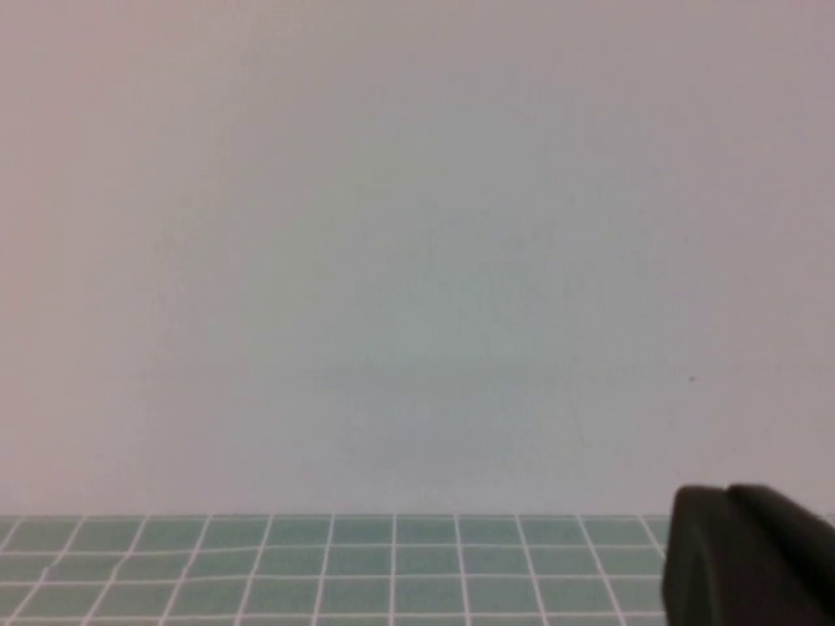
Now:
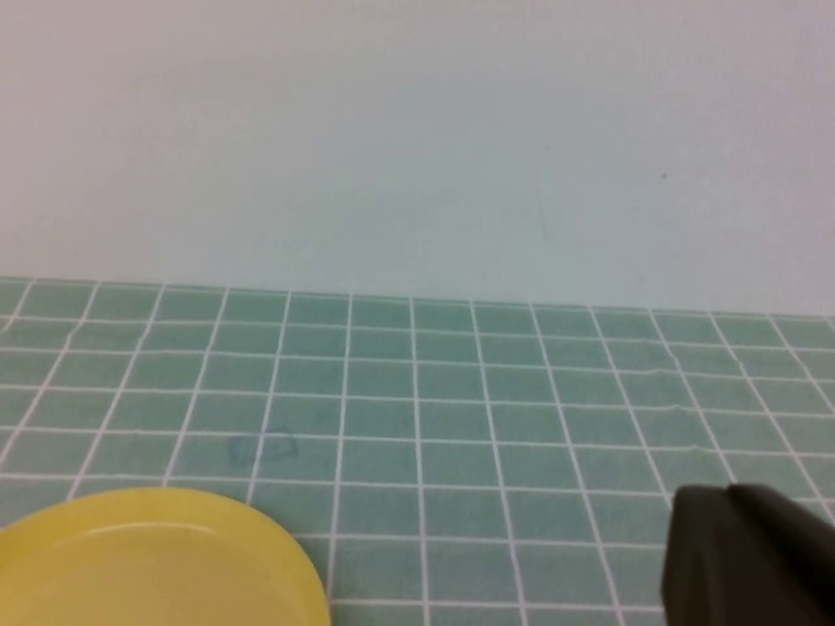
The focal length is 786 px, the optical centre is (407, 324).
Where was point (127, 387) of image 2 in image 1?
[170, 615]
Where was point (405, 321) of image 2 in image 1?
[450, 536]
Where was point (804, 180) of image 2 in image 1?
[831, 373]
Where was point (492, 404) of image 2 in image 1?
[548, 616]
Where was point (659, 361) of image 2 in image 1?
hidden
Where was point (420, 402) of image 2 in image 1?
[472, 616]
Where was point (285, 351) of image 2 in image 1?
[329, 572]
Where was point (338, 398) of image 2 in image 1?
[385, 616]
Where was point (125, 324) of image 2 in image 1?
[171, 554]
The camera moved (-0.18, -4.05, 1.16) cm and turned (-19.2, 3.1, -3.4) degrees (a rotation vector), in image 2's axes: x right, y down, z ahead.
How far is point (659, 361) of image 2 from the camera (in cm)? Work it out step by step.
Match in image 1: hidden, so can't triangulate
Depth ≈ 58.4 cm
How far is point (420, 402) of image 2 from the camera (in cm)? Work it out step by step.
Match in image 1: (472, 616)
Lens distortion: small
Without the rotation = (472, 616) rotated by (19.2, -3.1, 3.4) degrees = (418, 342)
Parallax in y = 342 - 402 = -60 px
Pixels from centre = 342 - 324 = 18 px
Depth = (focal length × move down - pixels from centre × move ahead) / parallax = (786 × (-4.05) - 18 × 1.16) / (-60) = (-3183.3 - 20.88) / (-60) = -3204.18 / (-60) = 53.4 cm
